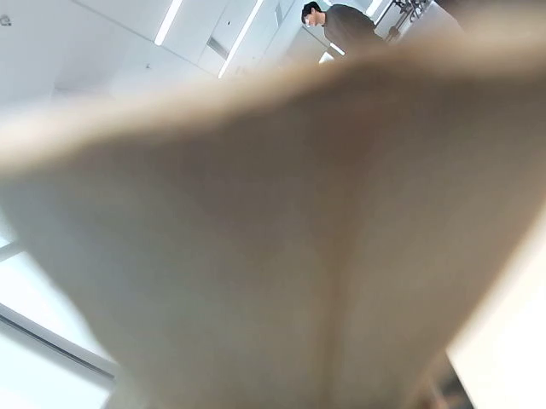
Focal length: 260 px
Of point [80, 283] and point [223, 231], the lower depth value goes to point [223, 231].
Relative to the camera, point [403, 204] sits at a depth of 0.106 m.
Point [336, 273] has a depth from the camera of 0.090 m.
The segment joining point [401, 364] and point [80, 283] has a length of 0.138 m.
